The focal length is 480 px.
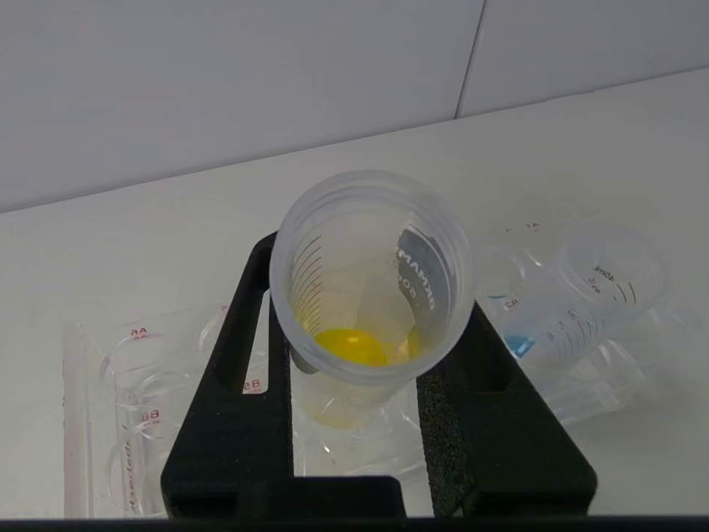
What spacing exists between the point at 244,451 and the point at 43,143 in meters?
0.315

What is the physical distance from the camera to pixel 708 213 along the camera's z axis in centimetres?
36.3

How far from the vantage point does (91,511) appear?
0.203m

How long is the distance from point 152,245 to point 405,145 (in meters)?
0.213

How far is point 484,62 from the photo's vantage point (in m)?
0.390

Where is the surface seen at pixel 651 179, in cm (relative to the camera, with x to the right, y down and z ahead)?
(22.4, -6.6, 38.4)

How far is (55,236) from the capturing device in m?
0.305

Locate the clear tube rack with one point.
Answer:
(133, 414)

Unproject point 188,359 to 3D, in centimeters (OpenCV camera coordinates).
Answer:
(-9.2, 5.2, 25.5)

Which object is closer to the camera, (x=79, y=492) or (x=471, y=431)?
(x=471, y=431)

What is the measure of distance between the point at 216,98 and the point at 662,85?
421mm

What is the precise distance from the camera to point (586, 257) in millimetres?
325

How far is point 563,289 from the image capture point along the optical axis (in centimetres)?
30.3

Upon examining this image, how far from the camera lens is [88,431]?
0.742 feet

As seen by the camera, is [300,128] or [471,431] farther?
[300,128]

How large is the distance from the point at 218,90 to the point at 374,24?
0.383 feet

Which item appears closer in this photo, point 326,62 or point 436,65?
point 326,62

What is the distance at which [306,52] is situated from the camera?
0.325m
